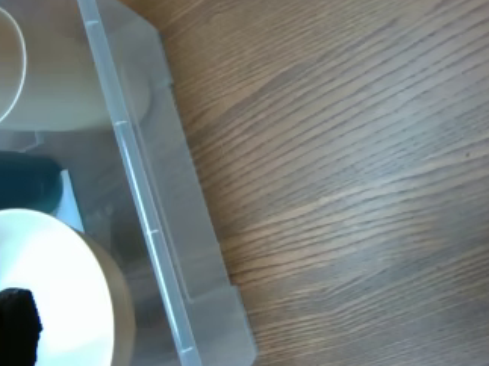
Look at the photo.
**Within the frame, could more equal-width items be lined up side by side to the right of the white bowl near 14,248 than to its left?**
yes

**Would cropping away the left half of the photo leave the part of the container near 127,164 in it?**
no

